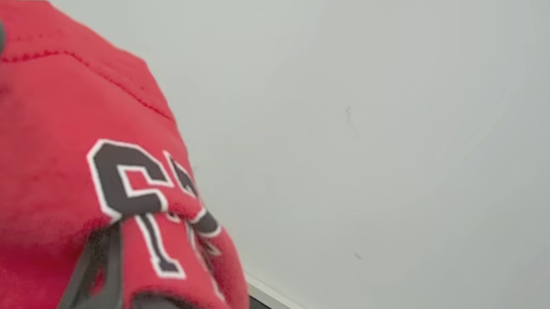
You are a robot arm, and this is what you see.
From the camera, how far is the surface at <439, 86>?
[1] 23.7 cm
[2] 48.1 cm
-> [2] 48.1 cm
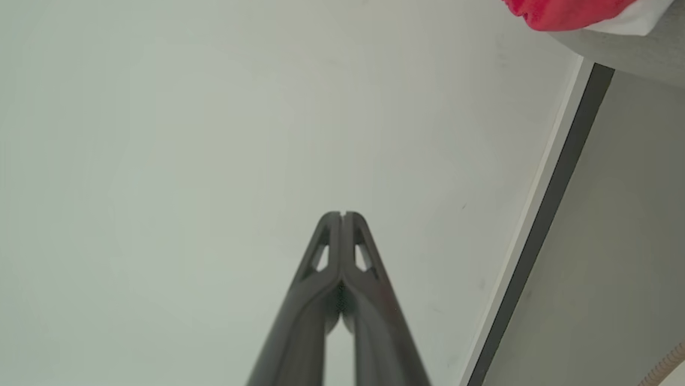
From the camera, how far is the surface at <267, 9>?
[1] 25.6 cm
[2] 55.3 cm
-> [2] 55.3 cm
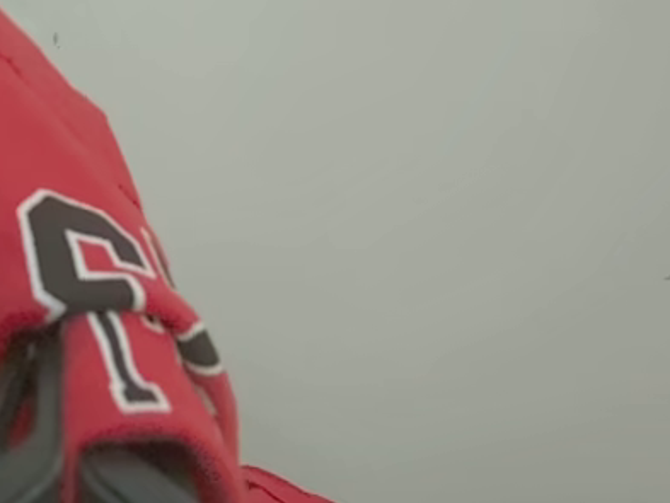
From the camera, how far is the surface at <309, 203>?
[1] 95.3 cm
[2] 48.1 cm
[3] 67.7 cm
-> [3] 67.7 cm
